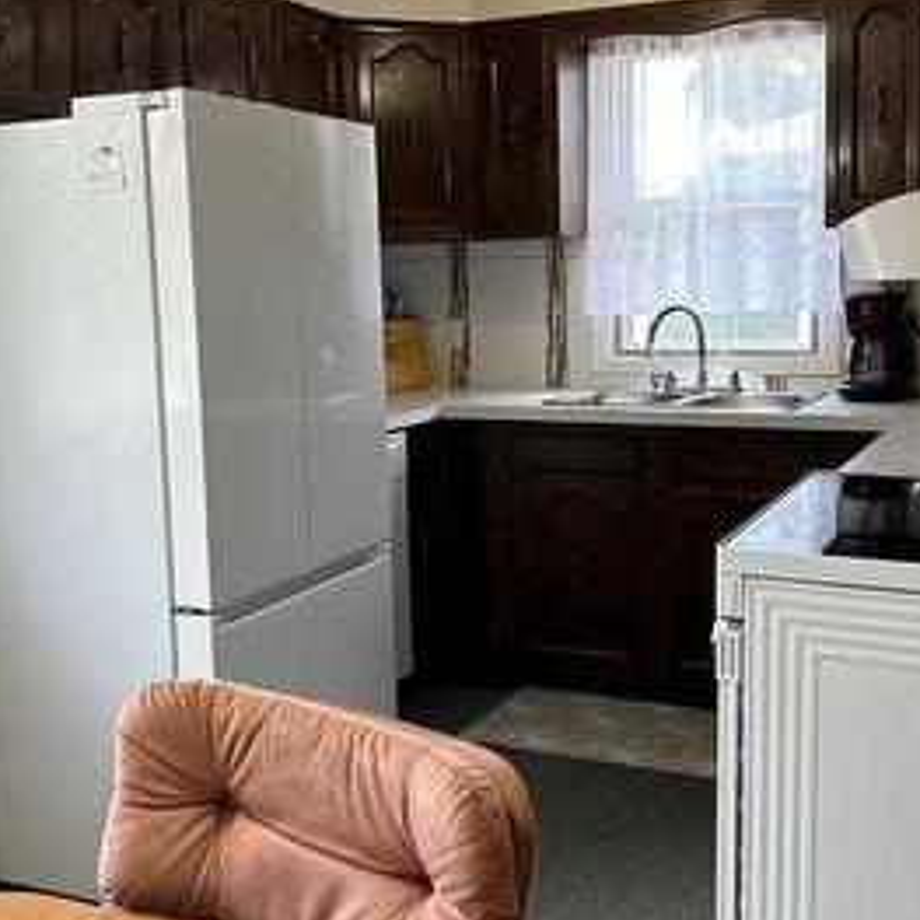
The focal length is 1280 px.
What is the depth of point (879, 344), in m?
3.666
